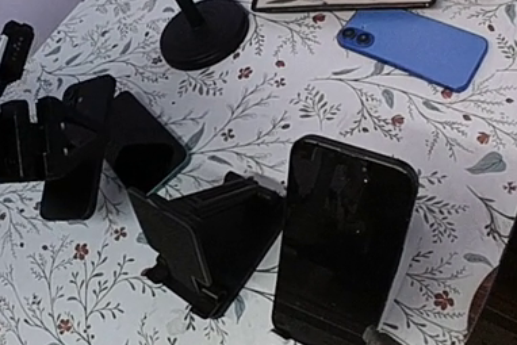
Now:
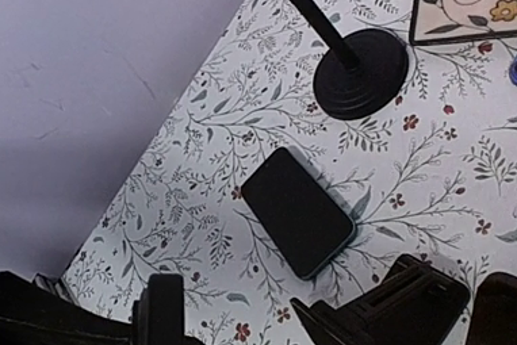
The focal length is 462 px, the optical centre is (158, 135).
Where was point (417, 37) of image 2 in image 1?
[259, 5]
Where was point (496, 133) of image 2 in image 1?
[320, 82]
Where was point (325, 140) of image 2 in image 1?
[166, 86]
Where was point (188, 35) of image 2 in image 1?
out of view
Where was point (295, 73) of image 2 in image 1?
[145, 33]
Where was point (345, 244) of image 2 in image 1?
[179, 170]
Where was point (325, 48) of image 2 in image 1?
[175, 11]
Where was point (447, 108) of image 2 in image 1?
[278, 63]
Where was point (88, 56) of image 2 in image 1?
out of view
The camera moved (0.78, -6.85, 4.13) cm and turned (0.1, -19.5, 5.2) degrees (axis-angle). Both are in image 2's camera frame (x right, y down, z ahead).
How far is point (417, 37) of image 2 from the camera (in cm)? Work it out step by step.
Match in image 1: (259, 5)
Lens distortion: too large to triangulate
Depth by eye ~ 40.0 cm
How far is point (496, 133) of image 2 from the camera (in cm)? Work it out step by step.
Match in image 1: (320, 82)
Lens distortion: too large to triangulate
Depth by eye ~ 30.7 cm
